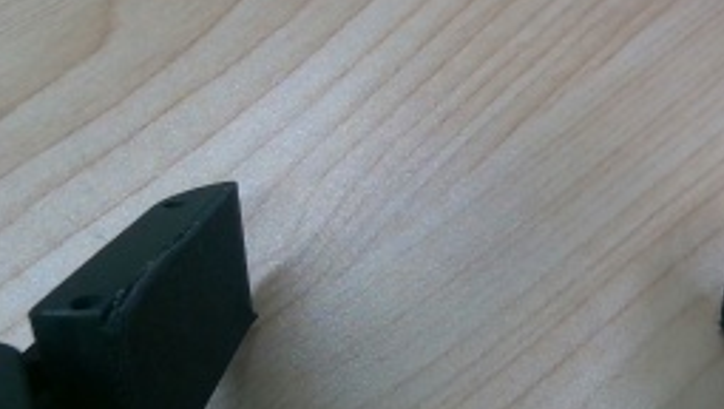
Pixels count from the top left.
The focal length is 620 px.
true distance the point at <572, 29> to the point at <708, 251>:
5.4 centimetres
depth at the point at <549, 322>:
10.0 centimetres
the point at <594, 251> camera depth:
10.4 centimetres
the point at <495, 92> depth from viewpoint:
12.1 centimetres
